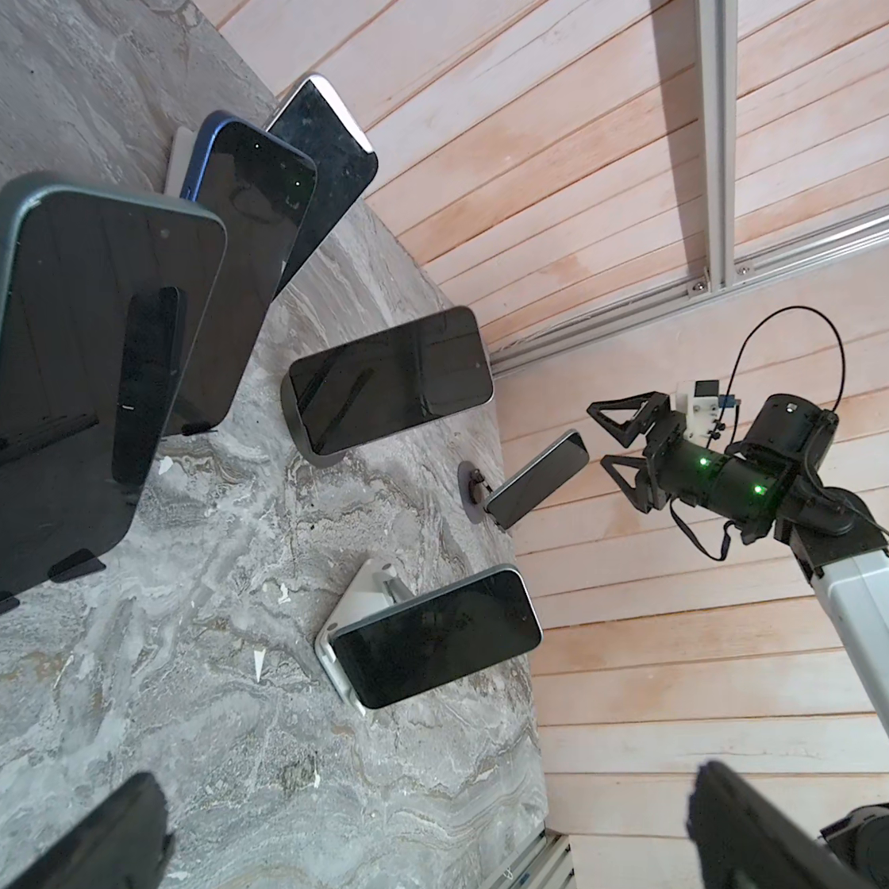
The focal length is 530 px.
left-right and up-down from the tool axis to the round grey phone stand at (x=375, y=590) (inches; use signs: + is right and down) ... (-1.6, 7.6)
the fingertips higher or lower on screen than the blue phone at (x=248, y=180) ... lower
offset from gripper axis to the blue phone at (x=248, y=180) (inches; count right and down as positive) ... (-2.9, -3.8)
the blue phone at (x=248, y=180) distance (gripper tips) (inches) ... 9.3
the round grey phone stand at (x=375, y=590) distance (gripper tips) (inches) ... 14.9
